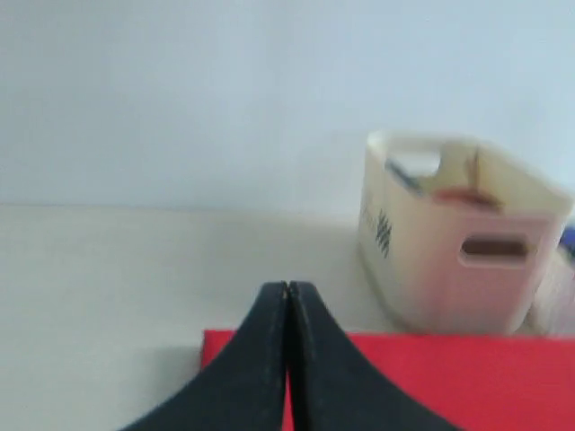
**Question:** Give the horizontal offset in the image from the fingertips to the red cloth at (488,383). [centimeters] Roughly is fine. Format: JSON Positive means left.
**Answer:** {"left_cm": -18}

